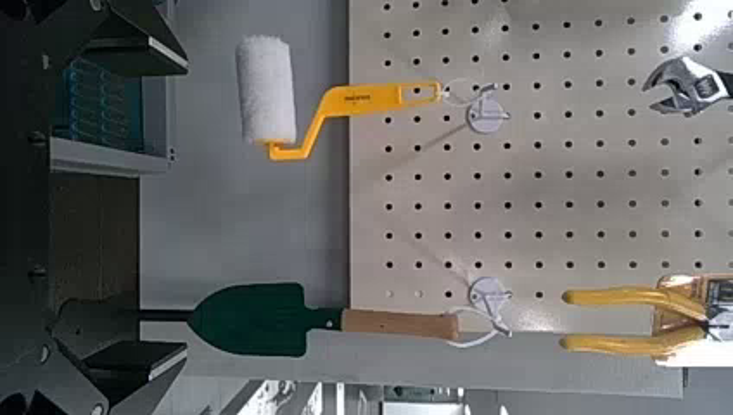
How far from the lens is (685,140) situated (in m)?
0.35

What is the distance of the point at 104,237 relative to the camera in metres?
0.40

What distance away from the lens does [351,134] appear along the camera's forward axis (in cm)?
38.1

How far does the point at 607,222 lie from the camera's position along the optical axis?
1.160ft

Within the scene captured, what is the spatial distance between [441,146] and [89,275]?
38.2 centimetres

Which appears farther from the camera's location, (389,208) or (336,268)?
(336,268)

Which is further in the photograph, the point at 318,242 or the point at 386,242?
the point at 318,242

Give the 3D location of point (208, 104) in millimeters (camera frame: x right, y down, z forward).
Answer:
(-185, -122, 431)

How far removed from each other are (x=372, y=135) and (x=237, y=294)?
0.646 feet

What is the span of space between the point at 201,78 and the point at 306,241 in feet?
0.74

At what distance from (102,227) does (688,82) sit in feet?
1.77

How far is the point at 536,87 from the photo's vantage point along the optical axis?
36.3 centimetres

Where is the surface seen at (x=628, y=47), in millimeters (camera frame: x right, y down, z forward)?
(247, -155, 352)

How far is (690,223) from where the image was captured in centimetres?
34.6

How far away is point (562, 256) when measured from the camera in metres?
0.36

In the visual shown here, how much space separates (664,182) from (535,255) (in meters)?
0.14

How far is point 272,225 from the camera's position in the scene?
42.1cm

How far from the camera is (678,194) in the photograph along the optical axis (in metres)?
0.35

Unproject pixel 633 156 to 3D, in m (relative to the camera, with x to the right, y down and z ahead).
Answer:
(0.252, -0.051, 0.352)

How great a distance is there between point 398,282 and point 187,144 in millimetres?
290

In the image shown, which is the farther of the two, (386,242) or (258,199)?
(258,199)
